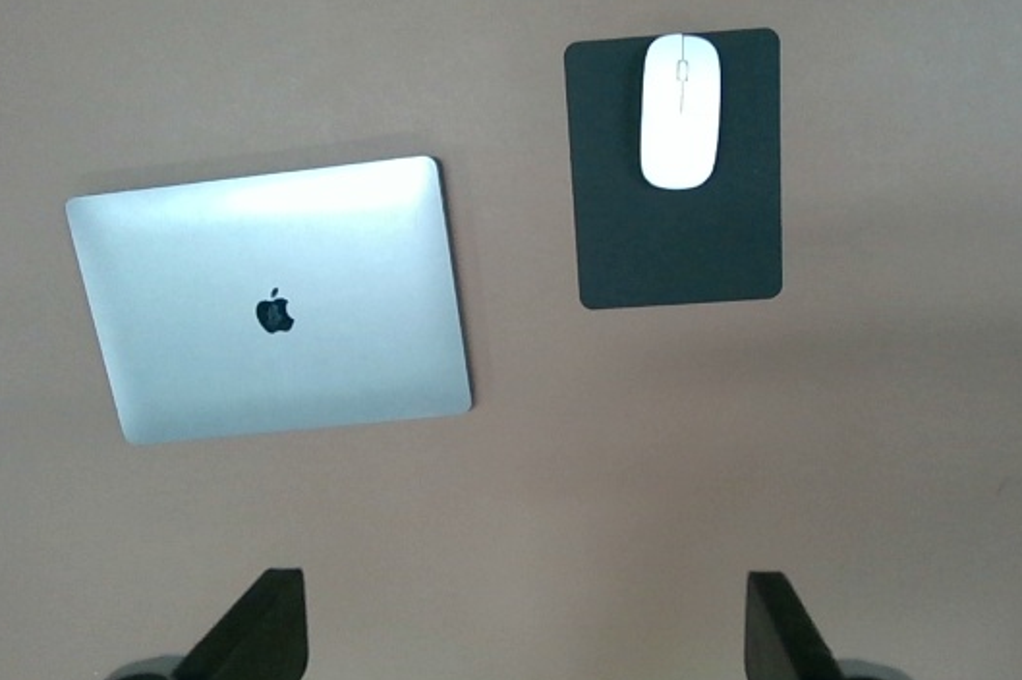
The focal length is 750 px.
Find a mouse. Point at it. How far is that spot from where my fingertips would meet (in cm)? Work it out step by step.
Where the fingertips would meet: at (525, 610), depth ≈ 16.4 cm
Mouse: at (679, 120), depth ≈ 55.7 cm
Forward = object depth - fingertip depth = 55.7 - 16.4 = 39.3 cm
Right of the fingertips ≈ 9.0 cm
Down from the fingertips ≈ -21.6 cm
Straight-line distance = √(forward² + right² + down²) = √(39.3² + 9.0² + (-21.6)²) = 45.7 cm
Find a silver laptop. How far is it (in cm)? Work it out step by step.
Position in the image: (277, 300)
Opposite edges: (98, 325), (454, 283)
Apparent size = √((454 - 98)² + (325 - 283)²) = 358 px
Actual size ≈ 30.6 cm
Depth = focal length · actual size / apparent size = 750 · 30.6 / 358 = 64.1 cm
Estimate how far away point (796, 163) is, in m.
0.590
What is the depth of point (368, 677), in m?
0.700
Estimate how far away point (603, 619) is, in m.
0.682
